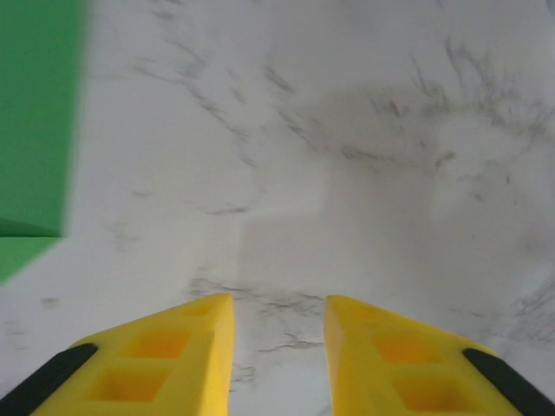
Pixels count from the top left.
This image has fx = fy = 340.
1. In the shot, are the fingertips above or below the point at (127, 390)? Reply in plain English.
The fingertips appear above the point at (127, 390) in the shot.
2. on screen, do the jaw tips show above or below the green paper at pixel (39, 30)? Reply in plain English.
The jaw tips appear below the green paper at pixel (39, 30) in the camera image.
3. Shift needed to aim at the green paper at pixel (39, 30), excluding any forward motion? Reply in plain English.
9.2 cm to the left and 6.8 cm up to line up with the green paper at pixel (39, 30).
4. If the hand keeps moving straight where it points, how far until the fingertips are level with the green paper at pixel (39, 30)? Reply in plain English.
The green paper at pixel (39, 30): 7.3 cm.
